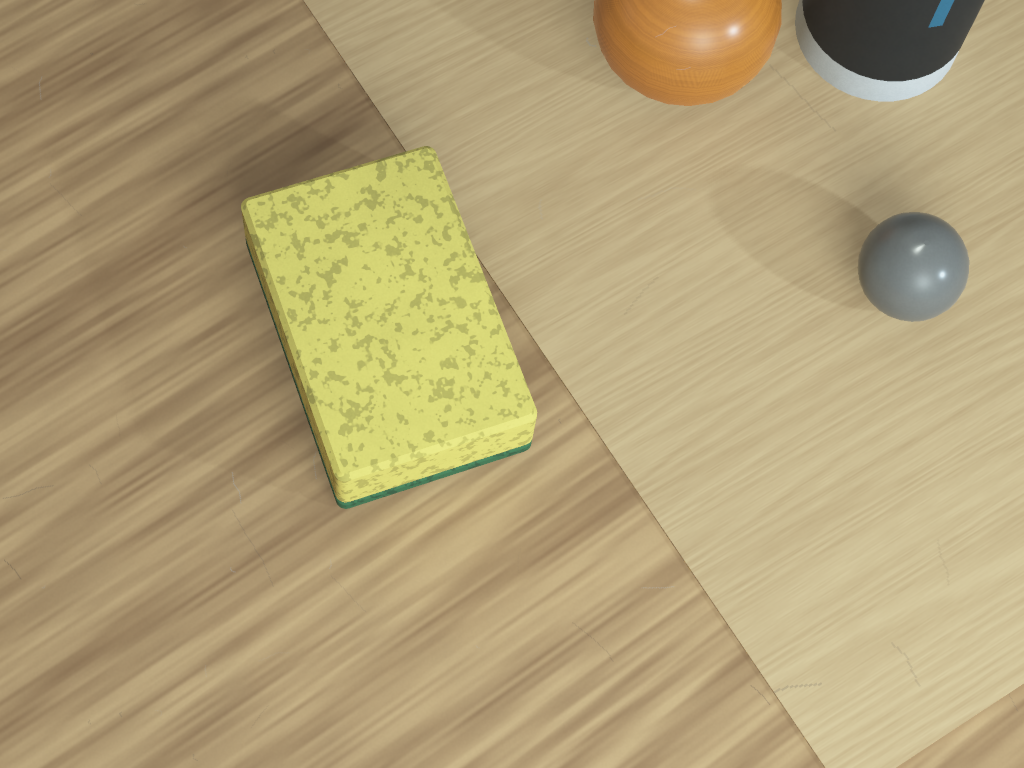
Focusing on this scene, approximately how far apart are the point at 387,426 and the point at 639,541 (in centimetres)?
9.7

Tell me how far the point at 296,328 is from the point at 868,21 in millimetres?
230

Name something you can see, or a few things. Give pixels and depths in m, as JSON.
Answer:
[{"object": "ball", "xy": [913, 266], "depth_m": 0.702}]

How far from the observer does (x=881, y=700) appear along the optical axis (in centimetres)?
68.2

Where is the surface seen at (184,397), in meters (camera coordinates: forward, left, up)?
(0.709, 0.113, -0.005)

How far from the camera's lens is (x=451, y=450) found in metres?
0.68

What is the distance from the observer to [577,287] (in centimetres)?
73.2

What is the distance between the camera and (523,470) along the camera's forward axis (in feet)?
2.32

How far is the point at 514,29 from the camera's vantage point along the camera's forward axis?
0.77 metres

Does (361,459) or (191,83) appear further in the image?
(191,83)

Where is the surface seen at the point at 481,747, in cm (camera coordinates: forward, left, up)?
(67.0, 1.0, -11.9)

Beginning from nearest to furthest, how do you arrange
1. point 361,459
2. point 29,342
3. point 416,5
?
point 361,459
point 29,342
point 416,5

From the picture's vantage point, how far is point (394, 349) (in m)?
0.68

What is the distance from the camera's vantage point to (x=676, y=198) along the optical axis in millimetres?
747

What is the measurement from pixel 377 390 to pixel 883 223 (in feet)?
0.62

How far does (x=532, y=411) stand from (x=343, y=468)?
6.6cm

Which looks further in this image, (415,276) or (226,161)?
(226,161)

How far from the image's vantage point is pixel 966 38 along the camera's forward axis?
2.558 feet
